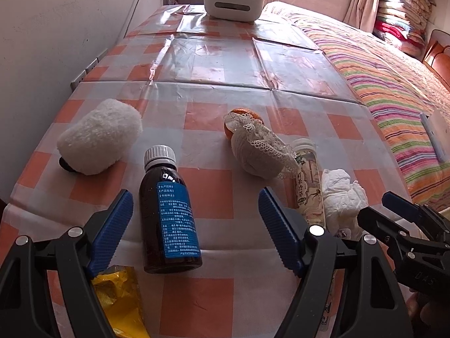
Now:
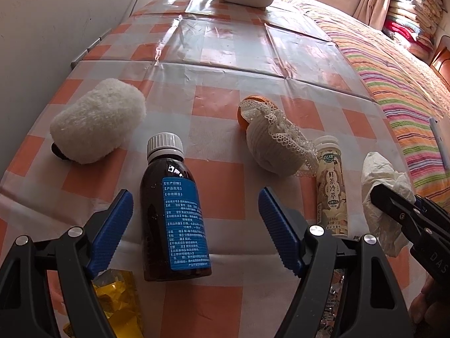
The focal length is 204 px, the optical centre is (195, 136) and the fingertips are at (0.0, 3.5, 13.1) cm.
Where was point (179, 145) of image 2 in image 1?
[172, 155]
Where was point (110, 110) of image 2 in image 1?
[111, 127]
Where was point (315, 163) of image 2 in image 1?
[294, 165]
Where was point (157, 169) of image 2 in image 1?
[153, 176]
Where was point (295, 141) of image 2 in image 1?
[273, 146]
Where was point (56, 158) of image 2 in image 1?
[64, 171]
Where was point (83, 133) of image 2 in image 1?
[88, 147]
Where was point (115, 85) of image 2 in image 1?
[114, 105]
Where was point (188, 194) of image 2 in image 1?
[179, 195]
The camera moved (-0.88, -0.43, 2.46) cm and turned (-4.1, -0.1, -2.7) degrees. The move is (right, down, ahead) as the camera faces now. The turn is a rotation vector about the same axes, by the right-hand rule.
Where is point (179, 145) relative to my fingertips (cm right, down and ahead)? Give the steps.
Same point in image 1: (172, 155)
Lens distortion: small
Without the rotation = (172, 155) rotated by (4.1, 0.1, 2.7) degrees = (172, 139)
Shift in x = 172 − 179 = -7 px, too small to triangulate
Depth by eye ≈ 16.5 cm
Right of the camera = (x − centre x) × depth / focal length = (179 − 195) × 16.5 / 204 = -1.3 cm
Down from the camera = (y − centre y) × depth / focal length = (145 − 136) × 16.5 / 204 = 0.7 cm
From the fingertips = (right, down, depth) − fingertips = (-1.3, 0.7, 16.5) − (0.0, 3.5, 13.1) = (-1.3, -2.8, 3.4) cm
Is that point where the fingertips would close? no
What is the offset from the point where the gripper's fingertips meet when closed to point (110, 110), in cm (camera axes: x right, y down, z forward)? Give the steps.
Same point in image 1: (111, 127)
Lens distortion: small
Without the rotation = (111, 127) rotated by (4.1, 0.1, 2.7) degrees = (112, 108)
Shift in x = 112 − 110 = 2 px, too small to triangulate
Depth by eye ≈ 16.3 cm
Right of the camera ≈ -7.3 cm
Down from the camera ≈ -2.3 cm
From the fingertips = (right, down, depth) − fingertips = (-7.3, -2.3, 16.3) − (0.0, 3.5, 13.1) = (-7.3, -5.8, 3.2) cm
Is that point where the fingertips would close? no
